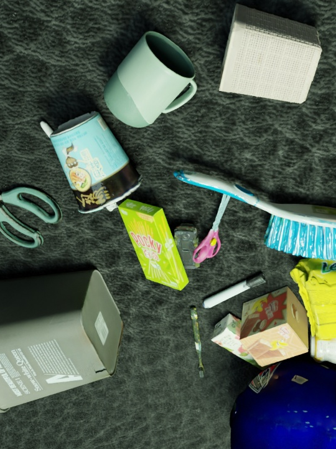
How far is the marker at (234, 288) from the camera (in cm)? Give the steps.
Opposite edges: (202, 305), (264, 276)
Actual span across the view ≈ 12.1 cm
Span in pixels = √((264 - 202)² + (305 - 276)²) = 68 px
Focal length ≈ 570 px
Depth = focal length × actual span / span in pixels = 570 × 12.1 / 68 = 101.4 cm
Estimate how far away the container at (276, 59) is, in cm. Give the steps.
Opposite edges: (226, 47), (317, 67)
Actual span across the view ≈ 11.8 cm
Span in pixels = √((317 - 226)² + (67 - 47)²) = 93 px
Depth = focal length × actual span / span in pixels = 570 × 11.8 / 93 = 72.3 cm
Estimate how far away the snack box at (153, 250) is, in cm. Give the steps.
Opposite edges: (136, 201), (171, 288)
Actual span across the view ≈ 15.4 cm
Span in pixels = √((171 - 136)² + (288 - 201)²) = 94 px
Depth = focal length × actual span / span in pixels = 570 × 15.4 / 94 = 93.4 cm
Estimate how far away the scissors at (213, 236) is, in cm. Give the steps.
Opposite edges: (230, 196), (195, 263)
Actual span across the view ≈ 12.0 cm
Span in pixels = √((230 - 195)² + (263 - 196)²) = 76 px
Depth = focal length × actual span / span in pixels = 570 × 12.0 / 76 = 90.0 cm
